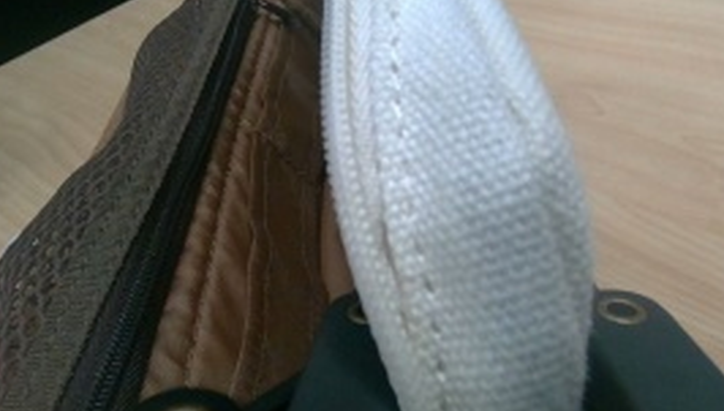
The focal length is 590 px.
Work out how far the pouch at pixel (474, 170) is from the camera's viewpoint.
67 millimeters.
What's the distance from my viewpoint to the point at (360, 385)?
66 millimeters.
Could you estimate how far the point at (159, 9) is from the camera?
534 millimeters.
